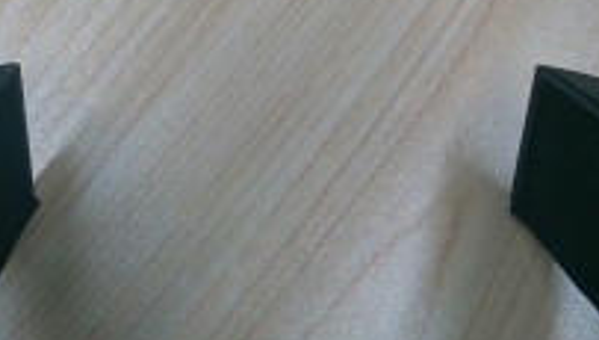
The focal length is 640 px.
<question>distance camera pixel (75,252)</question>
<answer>0.098 meters</answer>
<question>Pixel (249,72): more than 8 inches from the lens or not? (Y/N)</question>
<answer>N</answer>
